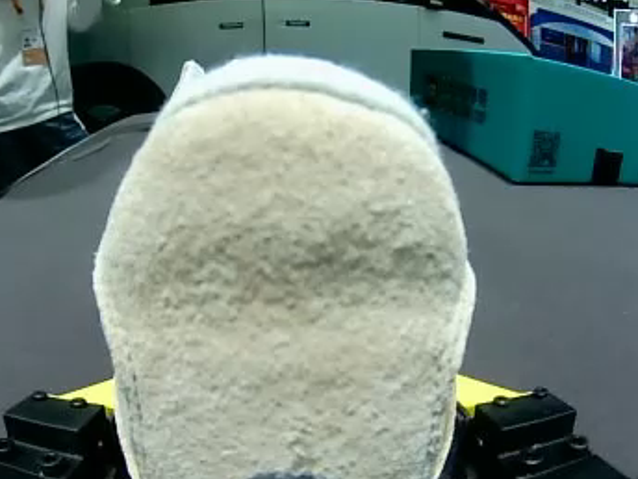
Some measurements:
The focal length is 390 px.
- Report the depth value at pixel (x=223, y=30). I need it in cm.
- approximately 219.3 centimetres
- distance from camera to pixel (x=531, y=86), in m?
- approximately 0.345 metres
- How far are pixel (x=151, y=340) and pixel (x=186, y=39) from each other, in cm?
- approximately 261.7 centimetres
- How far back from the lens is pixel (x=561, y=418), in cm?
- approximately 6.9 centimetres
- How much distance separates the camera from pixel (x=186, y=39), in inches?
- approximately 86.0 inches
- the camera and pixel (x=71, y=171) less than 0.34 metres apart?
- no
